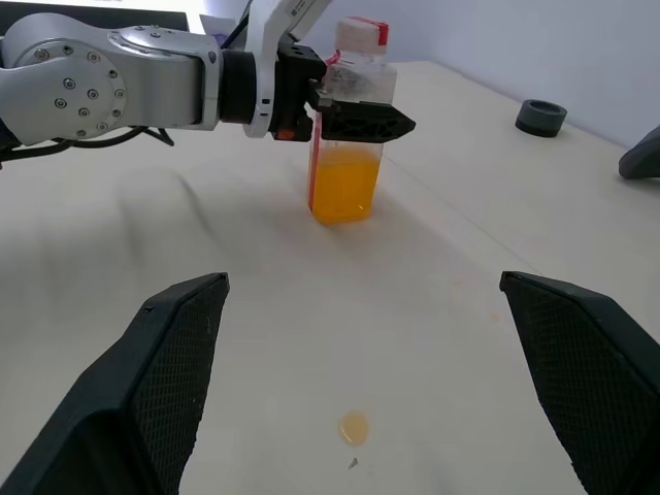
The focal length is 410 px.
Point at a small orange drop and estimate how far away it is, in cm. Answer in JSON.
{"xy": [354, 426], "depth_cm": 21.7}
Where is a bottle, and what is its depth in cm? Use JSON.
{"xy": [345, 184], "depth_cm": 34.5}
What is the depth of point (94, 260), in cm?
29.0
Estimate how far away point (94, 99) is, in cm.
23.4
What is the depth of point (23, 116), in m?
0.22
